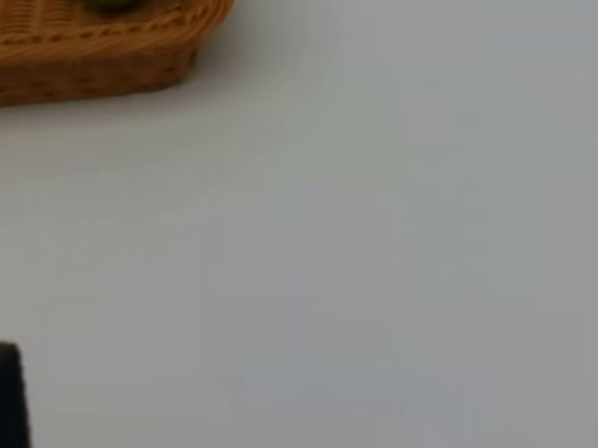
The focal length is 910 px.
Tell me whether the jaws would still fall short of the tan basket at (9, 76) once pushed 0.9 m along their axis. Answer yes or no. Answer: no
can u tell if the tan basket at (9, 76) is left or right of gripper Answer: With respect to the fingers, the tan basket at (9, 76) is located on the left.
